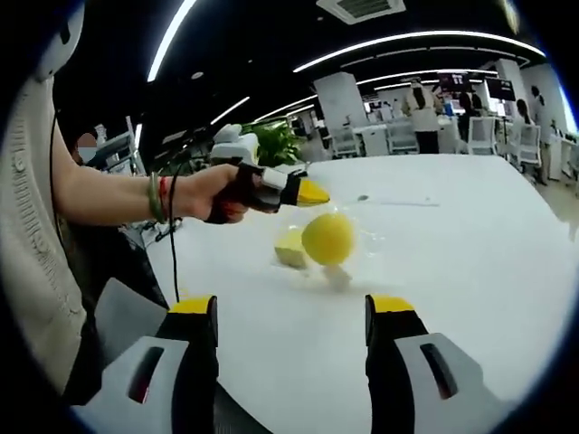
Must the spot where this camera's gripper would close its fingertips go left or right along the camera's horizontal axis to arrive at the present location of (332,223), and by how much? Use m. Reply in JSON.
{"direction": "right", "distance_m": 0.048}

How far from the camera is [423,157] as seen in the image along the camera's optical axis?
77.1 centimetres

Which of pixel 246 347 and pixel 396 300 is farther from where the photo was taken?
pixel 246 347

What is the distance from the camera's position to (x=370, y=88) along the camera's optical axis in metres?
4.648

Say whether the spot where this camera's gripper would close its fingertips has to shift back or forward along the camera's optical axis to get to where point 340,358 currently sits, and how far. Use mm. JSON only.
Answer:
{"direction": "forward", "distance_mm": 60}

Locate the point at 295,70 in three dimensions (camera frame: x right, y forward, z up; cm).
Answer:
(11.1, 351.6, 334.8)

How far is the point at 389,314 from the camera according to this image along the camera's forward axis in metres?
0.075

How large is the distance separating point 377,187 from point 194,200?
589 millimetres

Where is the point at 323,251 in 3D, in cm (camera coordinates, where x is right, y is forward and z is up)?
(4.7, 26.8, -5.4)

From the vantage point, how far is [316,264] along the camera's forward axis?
0.380 meters

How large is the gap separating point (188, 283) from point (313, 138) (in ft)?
17.388

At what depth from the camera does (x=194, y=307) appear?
0.284 feet

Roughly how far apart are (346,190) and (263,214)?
32.3 centimetres

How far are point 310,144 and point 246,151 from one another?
524.7 centimetres

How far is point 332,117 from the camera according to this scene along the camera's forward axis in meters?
4.964

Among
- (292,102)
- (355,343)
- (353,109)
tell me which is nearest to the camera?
(355,343)

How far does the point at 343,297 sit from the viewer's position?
283 millimetres

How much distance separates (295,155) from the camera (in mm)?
863

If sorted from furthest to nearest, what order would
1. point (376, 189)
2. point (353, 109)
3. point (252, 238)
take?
point (353, 109)
point (376, 189)
point (252, 238)

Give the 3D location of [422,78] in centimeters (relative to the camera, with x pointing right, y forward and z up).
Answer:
(412.2, 370.4, 424.4)

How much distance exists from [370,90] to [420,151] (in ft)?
12.728

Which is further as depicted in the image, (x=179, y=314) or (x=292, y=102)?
(x=292, y=102)

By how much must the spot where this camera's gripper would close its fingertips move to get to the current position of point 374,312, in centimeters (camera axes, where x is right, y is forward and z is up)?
(3.1, -4.7, 0.6)

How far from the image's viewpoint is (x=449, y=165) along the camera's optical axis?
0.602 metres

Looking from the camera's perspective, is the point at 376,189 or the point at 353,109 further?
the point at 353,109

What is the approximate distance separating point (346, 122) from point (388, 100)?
5.605 feet

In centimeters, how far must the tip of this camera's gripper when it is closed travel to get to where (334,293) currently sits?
19.6
